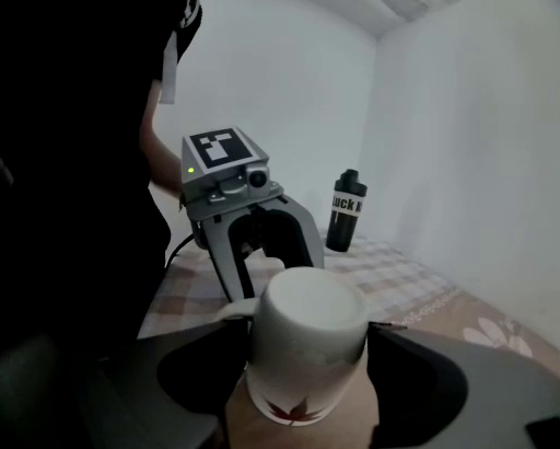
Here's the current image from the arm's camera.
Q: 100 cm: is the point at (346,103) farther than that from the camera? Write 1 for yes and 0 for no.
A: 0
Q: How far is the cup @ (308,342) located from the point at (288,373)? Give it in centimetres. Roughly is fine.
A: 2 cm.
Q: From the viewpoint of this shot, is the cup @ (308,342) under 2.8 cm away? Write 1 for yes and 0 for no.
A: 0
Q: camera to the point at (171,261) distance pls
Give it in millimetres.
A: 272 mm.
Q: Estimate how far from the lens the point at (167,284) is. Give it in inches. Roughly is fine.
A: 8 in.
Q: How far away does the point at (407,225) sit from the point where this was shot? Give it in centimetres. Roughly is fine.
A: 45 cm.
